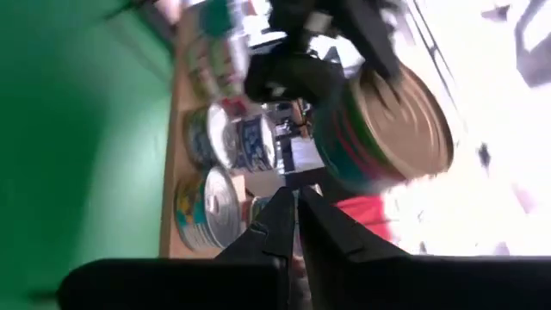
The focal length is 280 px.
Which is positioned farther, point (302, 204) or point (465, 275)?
point (302, 204)

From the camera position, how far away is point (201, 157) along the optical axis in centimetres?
30.6

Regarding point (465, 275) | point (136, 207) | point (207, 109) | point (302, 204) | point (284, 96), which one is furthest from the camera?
point (136, 207)

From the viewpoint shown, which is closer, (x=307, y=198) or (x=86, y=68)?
(x=307, y=198)

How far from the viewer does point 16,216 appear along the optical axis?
0.263 meters

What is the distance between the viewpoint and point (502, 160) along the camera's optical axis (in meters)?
3.131

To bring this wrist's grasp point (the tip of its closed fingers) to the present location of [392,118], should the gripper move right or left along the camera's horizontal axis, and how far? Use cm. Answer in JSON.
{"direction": "right", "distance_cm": 5.3}

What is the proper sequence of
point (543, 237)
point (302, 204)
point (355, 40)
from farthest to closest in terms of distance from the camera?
point (543, 237), point (355, 40), point (302, 204)

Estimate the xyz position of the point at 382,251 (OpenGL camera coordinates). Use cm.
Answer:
(2.4, -2.1, -6.1)

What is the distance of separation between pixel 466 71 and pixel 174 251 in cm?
382.8

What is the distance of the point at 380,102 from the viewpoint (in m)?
0.152

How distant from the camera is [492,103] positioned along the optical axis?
3089 millimetres

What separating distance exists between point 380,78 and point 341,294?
12.7 cm

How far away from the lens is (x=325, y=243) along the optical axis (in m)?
0.072

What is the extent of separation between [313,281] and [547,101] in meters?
4.045

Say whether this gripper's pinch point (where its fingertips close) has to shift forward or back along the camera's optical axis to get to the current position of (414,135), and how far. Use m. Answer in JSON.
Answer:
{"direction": "forward", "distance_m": 0.042}

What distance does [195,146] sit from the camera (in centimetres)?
30.1

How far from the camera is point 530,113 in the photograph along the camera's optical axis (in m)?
2.985

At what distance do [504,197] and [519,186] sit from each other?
0.646 ft

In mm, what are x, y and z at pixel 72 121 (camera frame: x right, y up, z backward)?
(-247, 39, -343)

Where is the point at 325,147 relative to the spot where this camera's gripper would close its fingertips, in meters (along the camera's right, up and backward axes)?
(0.020, 0.022, -0.059)

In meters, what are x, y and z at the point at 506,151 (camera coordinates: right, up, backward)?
(2.604, 0.029, -3.100)

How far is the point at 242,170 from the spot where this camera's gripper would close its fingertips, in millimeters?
312

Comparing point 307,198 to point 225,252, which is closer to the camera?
point 225,252

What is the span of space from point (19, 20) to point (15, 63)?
2.09 inches

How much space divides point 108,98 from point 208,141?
0.219 m

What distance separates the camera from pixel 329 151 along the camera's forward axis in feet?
0.545
